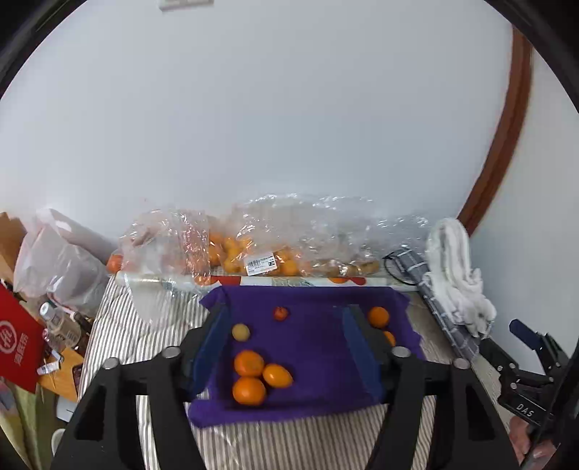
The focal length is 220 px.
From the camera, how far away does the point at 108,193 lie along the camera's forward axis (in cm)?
35.1

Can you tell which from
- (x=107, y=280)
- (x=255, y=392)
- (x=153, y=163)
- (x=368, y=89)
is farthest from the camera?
(x=107, y=280)

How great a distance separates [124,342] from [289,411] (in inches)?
10.79

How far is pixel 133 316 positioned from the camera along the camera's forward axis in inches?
11.99

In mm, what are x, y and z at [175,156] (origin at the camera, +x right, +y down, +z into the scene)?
(-203, -171, 342)

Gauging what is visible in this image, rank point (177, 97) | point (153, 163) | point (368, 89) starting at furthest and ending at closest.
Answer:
point (153, 163), point (368, 89), point (177, 97)

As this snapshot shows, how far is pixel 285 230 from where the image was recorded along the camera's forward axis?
42.9 cm

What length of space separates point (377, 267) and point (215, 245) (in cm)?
35.6

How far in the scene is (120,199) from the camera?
0.37 meters

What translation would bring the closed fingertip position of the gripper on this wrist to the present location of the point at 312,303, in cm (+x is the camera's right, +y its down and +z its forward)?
(4.5, 5.9, 25.3)

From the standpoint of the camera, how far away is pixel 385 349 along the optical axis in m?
0.07

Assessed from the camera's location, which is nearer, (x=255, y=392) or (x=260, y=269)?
(x=255, y=392)

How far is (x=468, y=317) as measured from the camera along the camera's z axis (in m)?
0.34

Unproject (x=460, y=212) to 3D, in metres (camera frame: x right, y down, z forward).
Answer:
(0.559, -0.125, 0.554)

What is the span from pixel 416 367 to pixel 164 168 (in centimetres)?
44.6

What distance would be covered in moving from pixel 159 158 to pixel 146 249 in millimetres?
169

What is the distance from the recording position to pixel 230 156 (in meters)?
0.36

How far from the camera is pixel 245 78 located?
0.897 feet

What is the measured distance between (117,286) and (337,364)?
0.42 metres

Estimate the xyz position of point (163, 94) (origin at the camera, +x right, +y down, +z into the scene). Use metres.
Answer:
(-0.206, -0.259, 0.259)

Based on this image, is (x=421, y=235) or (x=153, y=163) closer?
(x=153, y=163)

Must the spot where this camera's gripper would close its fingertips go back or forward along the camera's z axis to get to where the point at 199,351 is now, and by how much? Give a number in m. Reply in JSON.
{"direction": "back", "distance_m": 0.057}

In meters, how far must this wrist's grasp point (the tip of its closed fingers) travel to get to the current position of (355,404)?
0.22

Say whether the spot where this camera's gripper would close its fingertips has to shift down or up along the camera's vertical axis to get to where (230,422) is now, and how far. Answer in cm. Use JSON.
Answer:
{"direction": "down", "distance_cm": 17.7}

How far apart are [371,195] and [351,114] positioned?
191 millimetres

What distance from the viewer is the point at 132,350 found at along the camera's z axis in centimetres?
26.2

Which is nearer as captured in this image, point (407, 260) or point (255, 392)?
point (255, 392)
